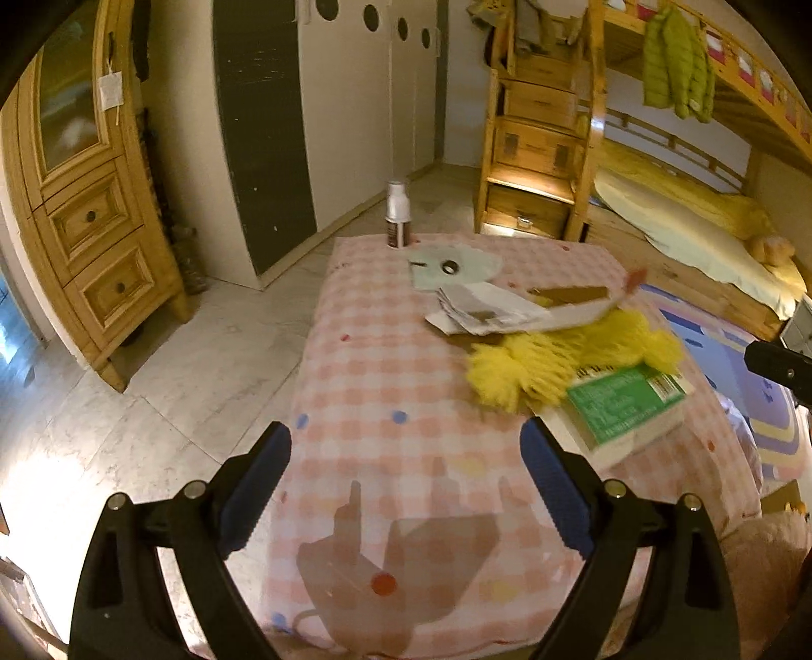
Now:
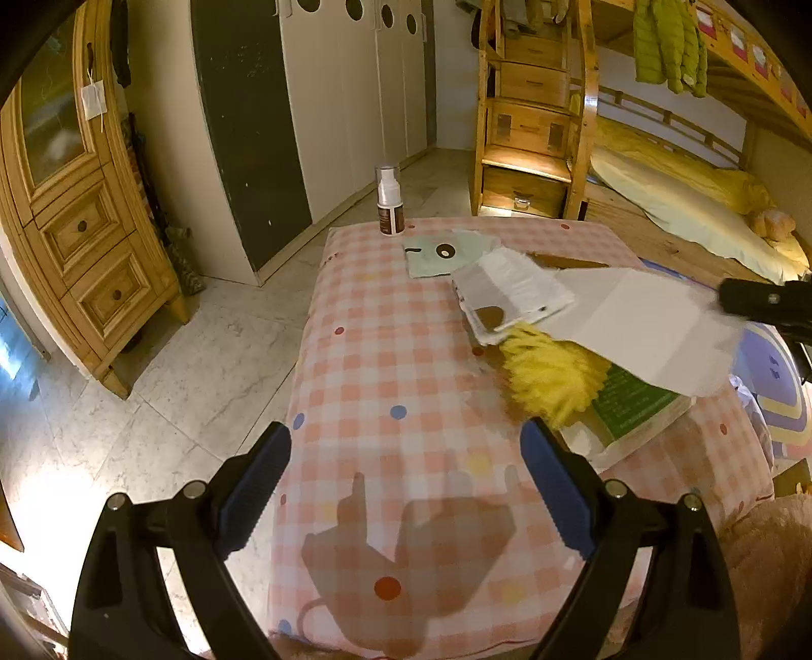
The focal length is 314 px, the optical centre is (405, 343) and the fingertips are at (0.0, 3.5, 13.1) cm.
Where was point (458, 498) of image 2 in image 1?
[453, 500]
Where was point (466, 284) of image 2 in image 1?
[467, 299]
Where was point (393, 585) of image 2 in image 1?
[388, 582]
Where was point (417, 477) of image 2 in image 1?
[415, 478]
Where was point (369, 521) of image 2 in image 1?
[366, 519]
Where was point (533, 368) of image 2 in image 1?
[527, 379]
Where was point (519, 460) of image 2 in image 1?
[515, 463]
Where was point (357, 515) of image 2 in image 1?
[355, 513]
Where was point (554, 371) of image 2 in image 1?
[547, 382]
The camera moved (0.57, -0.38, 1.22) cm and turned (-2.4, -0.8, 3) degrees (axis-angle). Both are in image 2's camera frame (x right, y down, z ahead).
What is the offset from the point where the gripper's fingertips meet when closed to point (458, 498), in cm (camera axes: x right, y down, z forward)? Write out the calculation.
Same point in image 1: (453, 500)
Lens distortion: large, but it mostly cancels out here
Without the rotation = (453, 500) rotated by (2.4, 0.8, -3) degrees = (464, 481)
Disparity in y = 481 − 498 = -17 px
Pixels from centre = 481 − 343 = 138 px
Depth = (focal length × move down − pixels from centre × move ahead) / disparity = (314 × (-0.38) − 138 × 1.22) / (-17) = (-119.32 − 168.36) / (-17) = -287.68 / (-17) = 16.9 cm
Right of the camera ≈ 3.1 cm
Down from the camera ≈ 9.2 cm
From the fingertips = (right, down, depth) − fingertips = (3.1, 9.2, 16.9) − (0.0, 3.5, 13.1) = (3.1, 5.7, 3.8) cm
Would closing now pinch that exact spot? no
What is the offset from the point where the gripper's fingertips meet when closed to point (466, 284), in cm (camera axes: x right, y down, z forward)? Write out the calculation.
Same point in image 1: (467, 299)
Lens distortion: small
Without the rotation = (467, 299) rotated by (2.4, 0.8, -3) degrees = (469, 282)
Disparity in x = 469 − 466 = 3 px, too small to triangulate
Estimated depth ≈ 25.0 cm
Right of the camera ≈ 5.0 cm
Down from the camera ≈ -4.8 cm
From the fingertips = (right, down, depth) − fingertips = (5.0, -4.8, 25.0) − (0.0, 3.5, 13.1) = (5.0, -8.3, 11.9) cm
Would closing now pinch that exact spot? no
